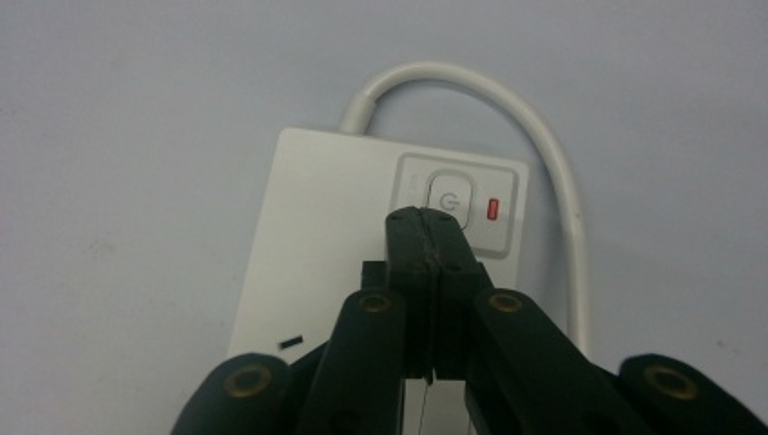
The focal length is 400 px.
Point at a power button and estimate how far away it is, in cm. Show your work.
Position in the image: (450, 200)
Opposite edges: (430, 196), (469, 201)
Size in pixels = √((469 − 430)² + (201 − 196)²) = 39 px
Physical size ≈ 1.2 cm
Distance from the camera = focal length × physical size / size in pixels = 400 × 1.2 / 39 = 12.3 cm
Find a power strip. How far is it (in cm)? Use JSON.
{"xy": [345, 176], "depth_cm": 12.9}
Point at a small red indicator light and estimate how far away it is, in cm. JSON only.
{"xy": [491, 214], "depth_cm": 12.1}
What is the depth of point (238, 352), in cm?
12.2
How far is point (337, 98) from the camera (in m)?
0.161
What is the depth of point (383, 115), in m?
0.157
